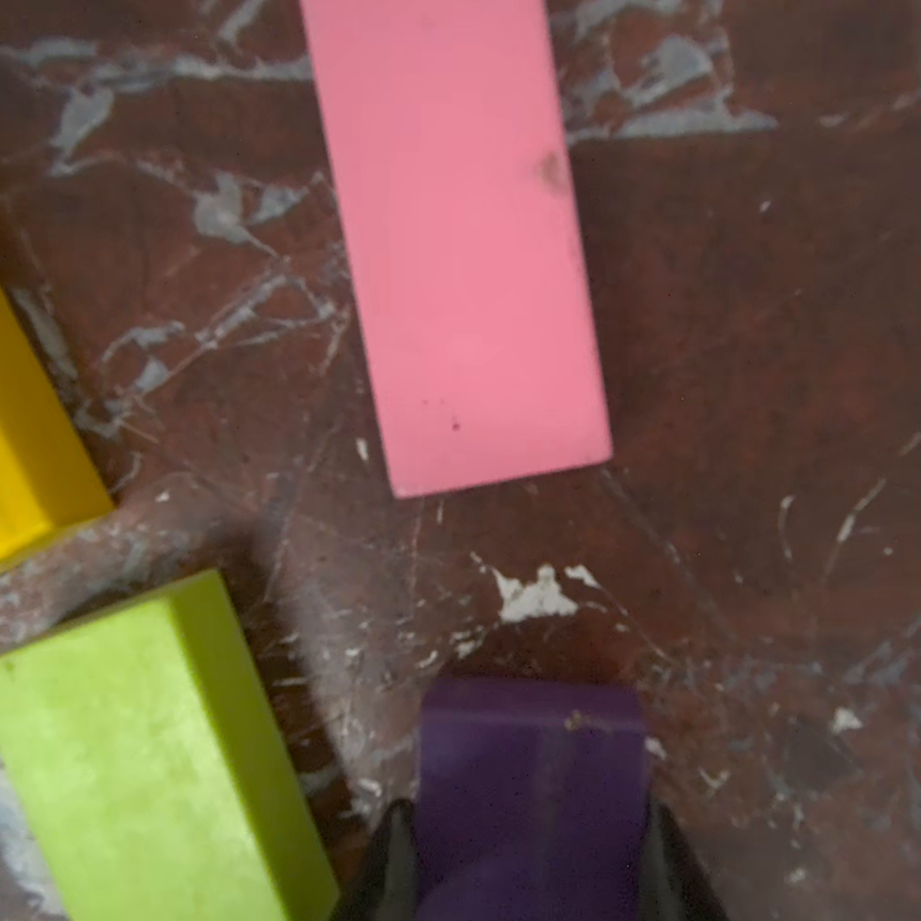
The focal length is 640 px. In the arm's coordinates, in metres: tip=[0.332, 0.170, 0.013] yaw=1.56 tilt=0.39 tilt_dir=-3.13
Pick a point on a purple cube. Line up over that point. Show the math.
Purple cube: at (533, 795)
Going straight down, the gripper lands at: (525, 825)
Offset right in the image ≈ 0.001 m
Offset up in the image ≈ 0.010 m
Image right, in the arm's axes = (cos(yaw), sin(yaw)) = (cos(1.56), sin(1.56)) = (0.011, 1.000)
Image up, in the arm's axes = (-sin(yaw), cos(yaw)) = (-1.000, 0.011)
Move = offset right * image right + offset up * image up = 0.001 * (0.011, 1.000) + 0.010 * (-1.000, 0.011) = (-0.010, 0.001) m
Goal = tip + move = (0.332, 0.170) + (-0.010, 0.001) = (0.322, 0.171) m
Length of the move = sqrt((-0.010)^2 + 0.001^2) = 0.010 m
Lined up already (within 0.02 m)? 0.010 < 0.02, so yes
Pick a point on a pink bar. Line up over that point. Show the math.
Pink bar: at (425, 20)
Going straight down, the gripper lands at: (525, 825)
Offset right in the image ≈ -0.012 m
Offset up in the image ≈ 0.100 m
Image right, in the arm's axes = (cos(yaw), sin(yaw)) = (cos(1.56), sin(1.56)) = (0.011, 1.000)
Image up, in the arm's axes = (-sin(yaw), cos(yaw)) = (-1.000, 0.011)
Move = offset right * image right + offset up * image up = -0.012 * (0.011, 1.000) + 0.100 * (-1.000, 0.011) = (-0.100, -0.011) m
Goal = tip + move = (0.332, 0.170) + (-0.100, -0.011) = (0.232, 0.159) m
Length of the move = sqrt((-0.100)^2 + (-0.011)^2) = 0.101 m
Lined up already (within 0.02 m)? 0.101 >= 0.02, so no
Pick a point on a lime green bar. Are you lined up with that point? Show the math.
Lime green bar: at (129, 708)
Going straight down, the gripper lands at: (525, 825)
Offset right in the image ≈ -0.052 m
Offset up in the image ≈ 0.020 m
Image right, in the arm's axes = (cos(yaw), sin(yaw)) = (cos(1.56), sin(1.56)) = (0.011, 1.000)
Image up, in the arm's axes = (-sin(yaw), cos(yaw)) = (-1.000, 0.011)
Move = offset right * image right + offset up * image up = -0.052 * (0.011, 1.000) + 0.020 * (-1.000, 0.011) = (-0.021, -0.052) m
Goal = tip + move = (0.332, 0.170) + (-0.021, -0.052) = (0.311, 0.118) m
Length of the move = sqrt((-0.021)^2 + (-0.052)^2) = 0.056 m
Lined up (within 0.02 m)? 0.056 >= 0.02, so no
